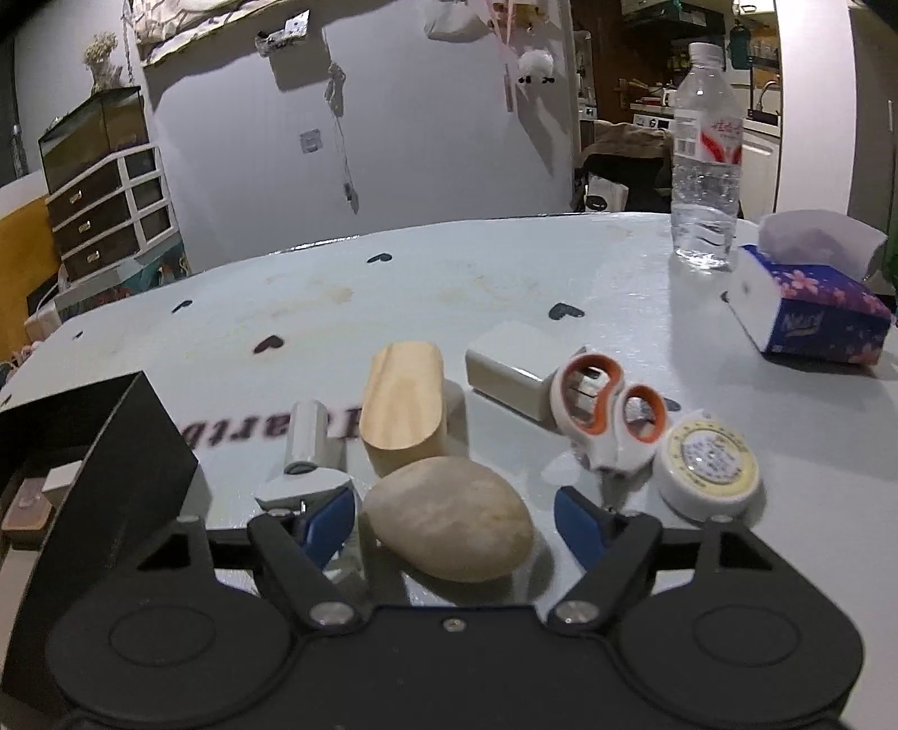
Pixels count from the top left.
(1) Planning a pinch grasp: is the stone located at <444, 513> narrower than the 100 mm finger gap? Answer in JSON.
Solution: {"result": true}
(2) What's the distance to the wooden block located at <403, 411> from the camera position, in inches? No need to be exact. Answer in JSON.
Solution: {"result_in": 8}
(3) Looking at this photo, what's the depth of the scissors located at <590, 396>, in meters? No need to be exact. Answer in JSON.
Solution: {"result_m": 0.20}
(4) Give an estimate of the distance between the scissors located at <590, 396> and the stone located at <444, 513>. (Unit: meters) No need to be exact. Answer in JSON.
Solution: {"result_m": 0.10}
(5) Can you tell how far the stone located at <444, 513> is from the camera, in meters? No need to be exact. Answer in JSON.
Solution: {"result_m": 0.14}
